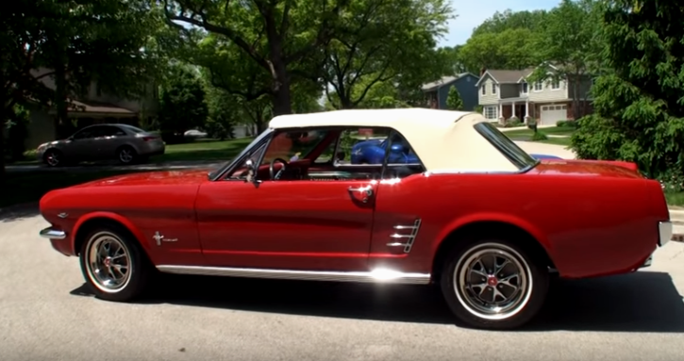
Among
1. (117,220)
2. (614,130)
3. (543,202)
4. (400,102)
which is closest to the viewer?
(543,202)

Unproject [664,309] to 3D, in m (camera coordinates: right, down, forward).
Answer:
(2.60, 1.04, 5.11)

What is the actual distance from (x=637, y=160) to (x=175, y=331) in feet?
30.8

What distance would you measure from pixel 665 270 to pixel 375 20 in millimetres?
25453

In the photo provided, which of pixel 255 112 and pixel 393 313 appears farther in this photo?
pixel 255 112

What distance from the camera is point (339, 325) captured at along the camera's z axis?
16.0ft

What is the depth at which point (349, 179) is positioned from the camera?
16.3 ft

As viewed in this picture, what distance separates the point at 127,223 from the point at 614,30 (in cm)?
954

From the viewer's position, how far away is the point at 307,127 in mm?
5168

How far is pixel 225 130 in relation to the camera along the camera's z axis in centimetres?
6231

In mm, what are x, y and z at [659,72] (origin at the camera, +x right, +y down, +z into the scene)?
(5490, -1873, 10938)

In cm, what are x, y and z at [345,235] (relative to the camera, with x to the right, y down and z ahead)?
(3, 41, 480)

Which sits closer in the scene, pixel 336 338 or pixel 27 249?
pixel 336 338

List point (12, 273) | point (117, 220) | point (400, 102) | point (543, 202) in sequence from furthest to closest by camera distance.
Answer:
point (400, 102) > point (12, 273) > point (117, 220) > point (543, 202)

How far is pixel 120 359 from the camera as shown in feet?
14.1

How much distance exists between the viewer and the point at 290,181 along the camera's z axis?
5.01 metres

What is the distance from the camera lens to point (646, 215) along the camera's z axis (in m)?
4.35

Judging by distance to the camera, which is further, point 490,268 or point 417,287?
point 417,287

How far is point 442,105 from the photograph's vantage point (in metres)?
79.4

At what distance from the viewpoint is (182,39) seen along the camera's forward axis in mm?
25781

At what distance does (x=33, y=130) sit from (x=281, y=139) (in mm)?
36689

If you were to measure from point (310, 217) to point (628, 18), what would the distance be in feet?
30.0

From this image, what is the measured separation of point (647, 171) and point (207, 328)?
922 cm
